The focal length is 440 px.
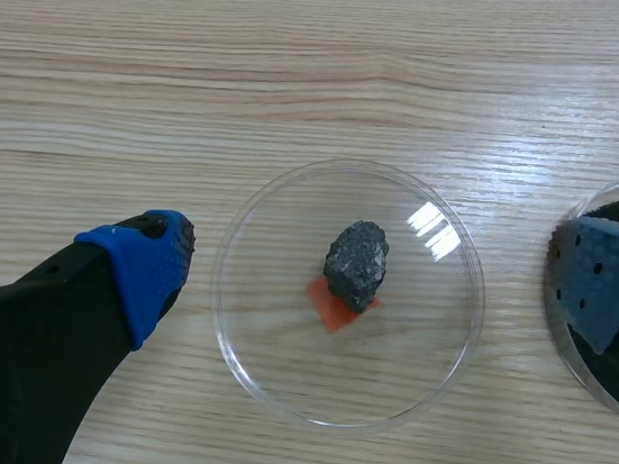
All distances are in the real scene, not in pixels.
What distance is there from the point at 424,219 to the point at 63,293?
124 mm

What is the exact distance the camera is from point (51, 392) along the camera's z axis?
7.3 centimetres

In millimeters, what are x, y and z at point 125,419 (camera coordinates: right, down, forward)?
(-66, 67, 159)

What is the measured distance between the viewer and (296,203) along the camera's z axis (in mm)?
170

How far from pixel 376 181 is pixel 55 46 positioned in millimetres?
152

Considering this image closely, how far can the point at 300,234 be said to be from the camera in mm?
168

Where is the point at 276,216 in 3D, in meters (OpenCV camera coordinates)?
(-0.012, -0.006, 0.170)

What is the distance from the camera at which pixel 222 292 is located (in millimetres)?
165

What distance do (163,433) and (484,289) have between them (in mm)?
125

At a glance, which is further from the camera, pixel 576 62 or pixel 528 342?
pixel 576 62

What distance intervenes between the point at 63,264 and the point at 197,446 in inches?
3.92

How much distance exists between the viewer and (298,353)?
0.521ft

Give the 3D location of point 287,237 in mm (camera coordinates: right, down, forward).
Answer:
(-8, 2, 168)

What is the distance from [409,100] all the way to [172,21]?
4.26 inches

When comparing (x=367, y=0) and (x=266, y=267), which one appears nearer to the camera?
(x=266, y=267)

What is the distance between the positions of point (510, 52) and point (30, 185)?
0.20m

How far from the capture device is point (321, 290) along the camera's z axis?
16.3 cm

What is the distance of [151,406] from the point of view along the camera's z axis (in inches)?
6.26

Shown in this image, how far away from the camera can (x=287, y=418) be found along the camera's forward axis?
154 mm

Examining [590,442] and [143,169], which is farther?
[143,169]

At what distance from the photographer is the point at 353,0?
187 millimetres
